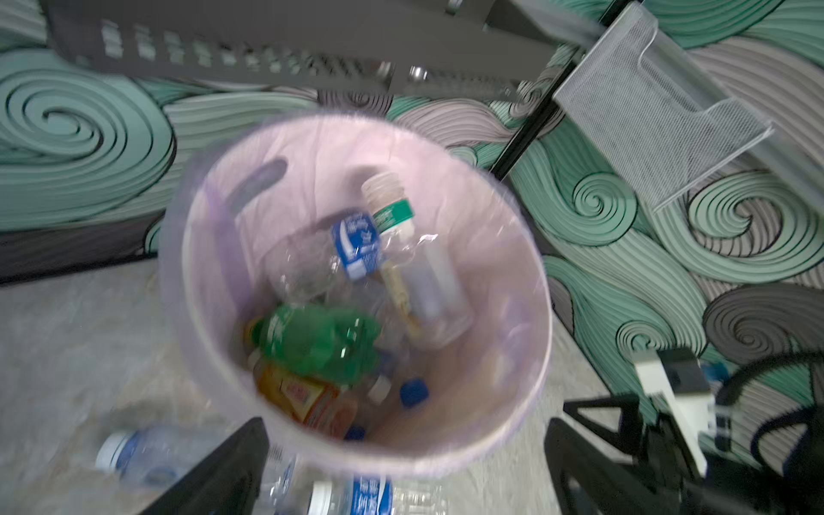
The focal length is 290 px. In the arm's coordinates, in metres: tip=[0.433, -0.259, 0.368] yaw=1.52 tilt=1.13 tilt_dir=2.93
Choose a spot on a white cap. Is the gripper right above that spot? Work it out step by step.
White cap: pixel (110, 451)
Spot straight below the gripper: (365, 451)
Offset right in the image ~ -0.197 m
Offset up in the image ~ 0.018 m
Image right, in the arm's axes = (cos(yaw), sin(yaw)) = (cos(1.52), sin(1.52)) = (0.051, 0.999)
Image up, in the arm's axes = (-sin(yaw), cos(yaw)) = (-0.999, 0.051)
Move = offset right * image right + offset up * image up = -0.197 * (0.051, 0.999) + 0.018 * (-0.999, 0.051) = (-0.028, -0.196) m
New position = tip + move = (0.433, -0.259) + (-0.028, -0.196) = (0.405, -0.455) m
Length of the move = sqrt((-0.028)**2 + (-0.196)**2) = 0.198 m
Lined up (within 0.02 m)? 0.198 >= 0.02, so no
